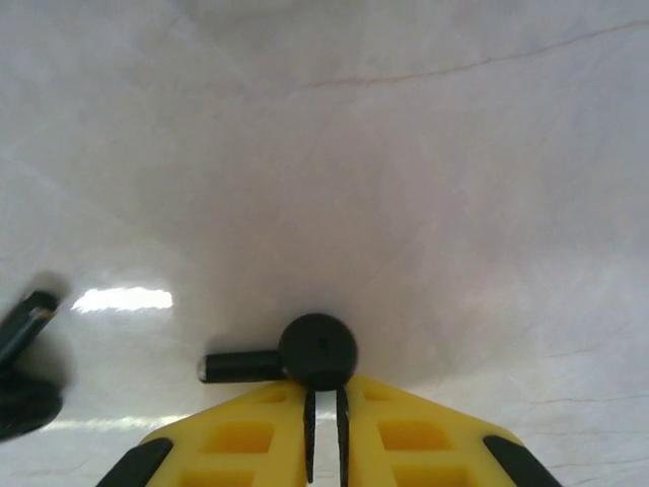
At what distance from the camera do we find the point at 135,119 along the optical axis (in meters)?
0.064

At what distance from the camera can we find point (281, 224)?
0.075 metres

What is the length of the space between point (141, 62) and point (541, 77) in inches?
2.61

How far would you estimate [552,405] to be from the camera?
107mm

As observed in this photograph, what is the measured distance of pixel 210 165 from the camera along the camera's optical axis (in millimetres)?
68

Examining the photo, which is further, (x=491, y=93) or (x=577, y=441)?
(x=577, y=441)

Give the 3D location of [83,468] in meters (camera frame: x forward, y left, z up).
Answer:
(0.096, 0.057, -0.054)

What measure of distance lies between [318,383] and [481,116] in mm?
58

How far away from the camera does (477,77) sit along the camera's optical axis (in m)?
0.067

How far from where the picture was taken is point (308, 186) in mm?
72

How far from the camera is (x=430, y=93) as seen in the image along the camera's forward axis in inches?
2.66

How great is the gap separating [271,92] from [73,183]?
0.037 metres

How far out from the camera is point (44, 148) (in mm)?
64

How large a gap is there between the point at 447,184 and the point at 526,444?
0.281ft

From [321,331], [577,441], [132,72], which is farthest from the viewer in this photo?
[577,441]

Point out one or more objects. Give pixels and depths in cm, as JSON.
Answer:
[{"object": "black earbud", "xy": [318, 348], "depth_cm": 8.0}]

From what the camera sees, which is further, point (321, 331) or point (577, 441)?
point (577, 441)

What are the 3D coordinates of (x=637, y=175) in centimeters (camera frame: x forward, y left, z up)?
(7.9, -6.4, 1.4)
